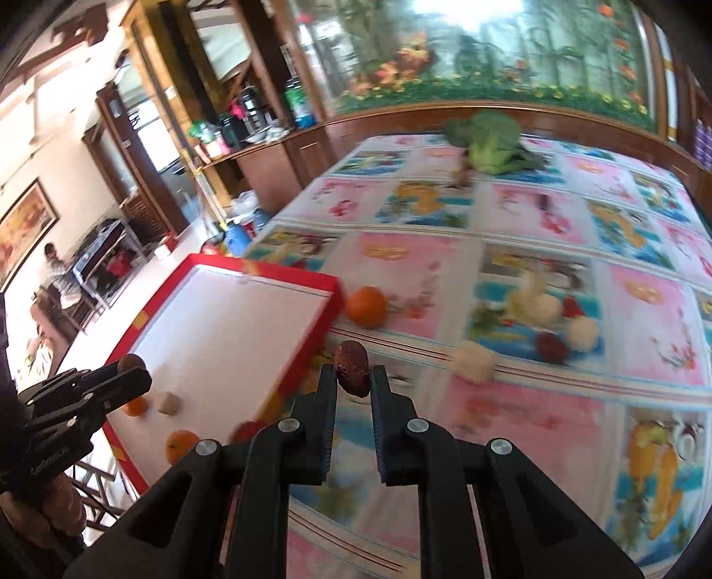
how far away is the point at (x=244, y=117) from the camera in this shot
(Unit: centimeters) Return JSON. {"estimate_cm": 137.1}
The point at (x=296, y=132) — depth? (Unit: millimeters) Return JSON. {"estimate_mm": 1239}
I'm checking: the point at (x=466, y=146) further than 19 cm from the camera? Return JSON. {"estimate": true}
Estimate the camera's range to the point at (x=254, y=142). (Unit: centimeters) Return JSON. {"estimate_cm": 129.2}
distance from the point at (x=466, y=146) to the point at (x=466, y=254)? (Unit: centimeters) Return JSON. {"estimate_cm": 23.1}
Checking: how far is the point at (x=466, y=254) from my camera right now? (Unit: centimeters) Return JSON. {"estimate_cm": 25.4}
